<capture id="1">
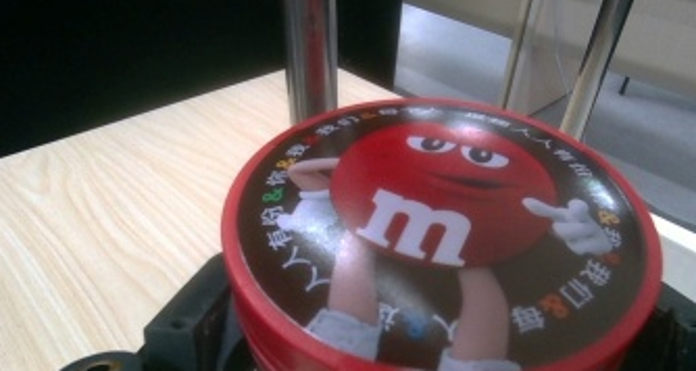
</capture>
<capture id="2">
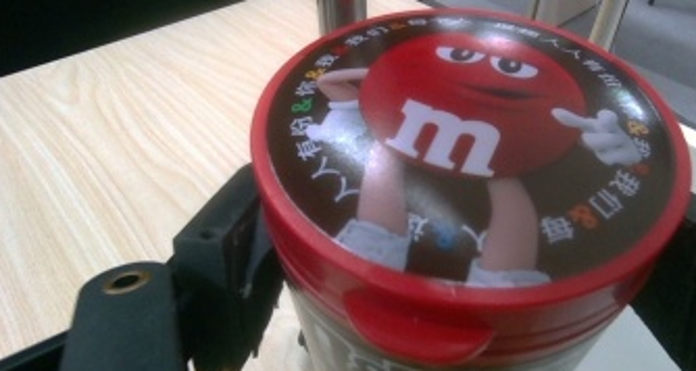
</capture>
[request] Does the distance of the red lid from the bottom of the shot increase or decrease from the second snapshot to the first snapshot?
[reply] Decrease.
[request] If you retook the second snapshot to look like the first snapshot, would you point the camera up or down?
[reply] Up.
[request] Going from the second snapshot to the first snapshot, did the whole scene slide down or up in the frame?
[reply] Down.
